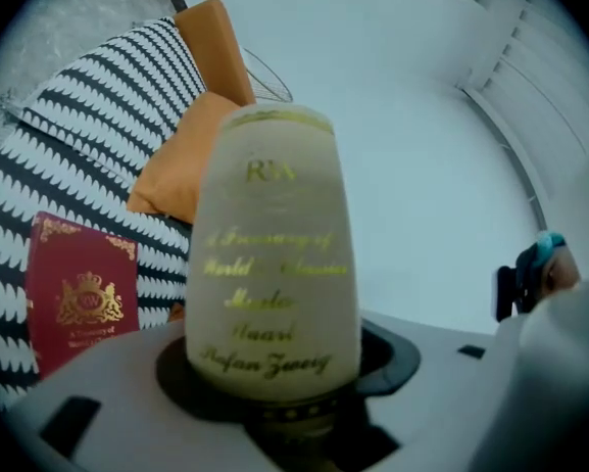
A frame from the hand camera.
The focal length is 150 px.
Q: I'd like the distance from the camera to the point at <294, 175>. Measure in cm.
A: around 6.3 centimeters
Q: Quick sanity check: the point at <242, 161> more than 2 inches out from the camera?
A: yes
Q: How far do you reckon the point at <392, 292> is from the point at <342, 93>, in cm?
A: around 126.0 centimeters
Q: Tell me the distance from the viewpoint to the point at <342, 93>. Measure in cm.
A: around 81.7 centimeters
